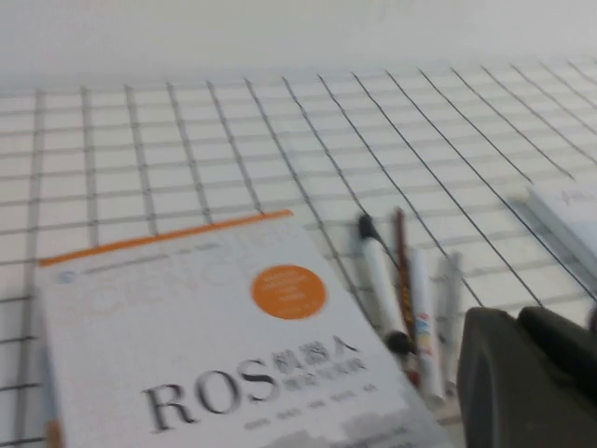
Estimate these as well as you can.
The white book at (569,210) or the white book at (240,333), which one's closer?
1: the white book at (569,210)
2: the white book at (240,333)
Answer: 2
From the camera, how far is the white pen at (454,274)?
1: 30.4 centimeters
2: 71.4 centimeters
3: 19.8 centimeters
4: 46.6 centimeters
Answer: 4
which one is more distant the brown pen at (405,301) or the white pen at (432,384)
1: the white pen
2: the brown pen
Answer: 2
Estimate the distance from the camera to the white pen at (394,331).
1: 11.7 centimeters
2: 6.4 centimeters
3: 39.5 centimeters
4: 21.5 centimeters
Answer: 3
